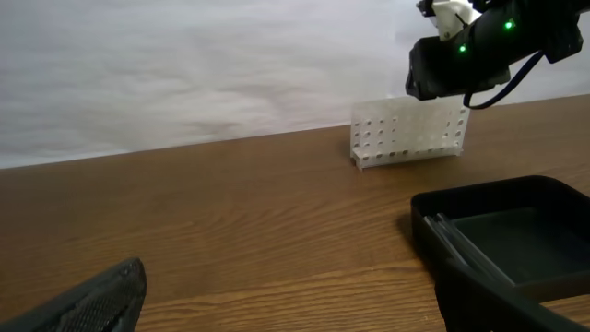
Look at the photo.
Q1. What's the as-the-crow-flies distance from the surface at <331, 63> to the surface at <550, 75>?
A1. approx. 50.2 centimeters

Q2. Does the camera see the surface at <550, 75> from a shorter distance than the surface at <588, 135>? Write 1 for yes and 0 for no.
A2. 0

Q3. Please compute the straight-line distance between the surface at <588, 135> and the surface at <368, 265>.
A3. approx. 51.5 centimeters

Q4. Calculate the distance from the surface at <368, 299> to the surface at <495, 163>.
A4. approx. 33.9 centimeters

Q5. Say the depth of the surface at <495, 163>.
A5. approx. 46.6 centimeters

